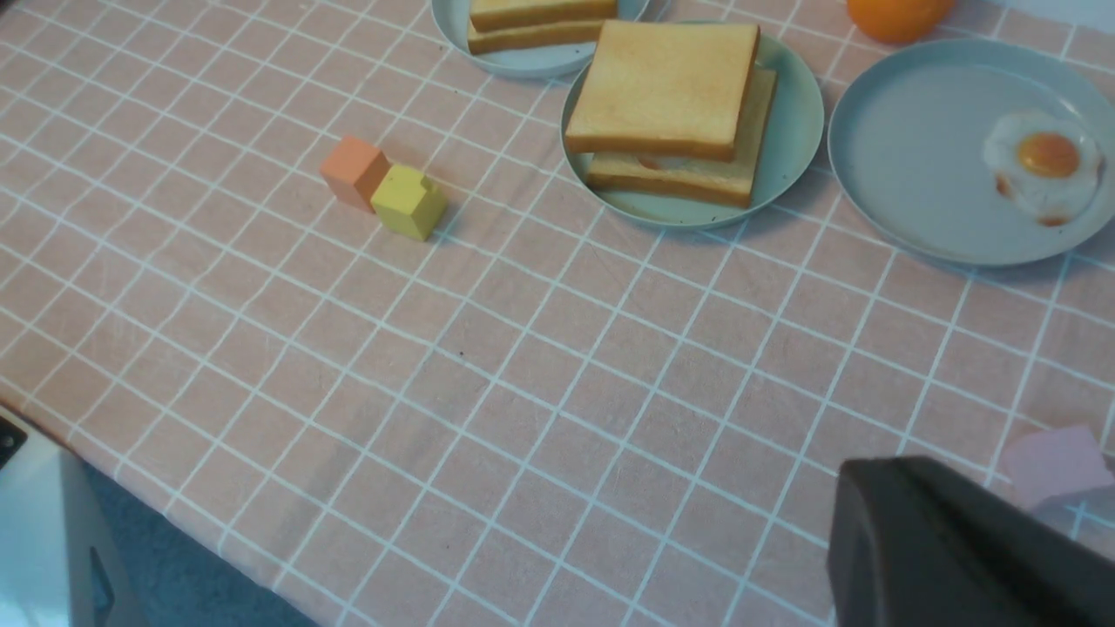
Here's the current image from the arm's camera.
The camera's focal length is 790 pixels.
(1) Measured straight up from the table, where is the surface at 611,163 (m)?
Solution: 0.021
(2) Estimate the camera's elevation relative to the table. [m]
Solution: 0.467
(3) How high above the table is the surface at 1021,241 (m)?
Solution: 0.000
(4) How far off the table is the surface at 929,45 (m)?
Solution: 0.018
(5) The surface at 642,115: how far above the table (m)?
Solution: 0.046
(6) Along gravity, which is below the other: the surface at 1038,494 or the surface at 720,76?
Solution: surface at 1038,494
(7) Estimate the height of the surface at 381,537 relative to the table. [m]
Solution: 0.000
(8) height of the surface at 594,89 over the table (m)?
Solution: 0.044
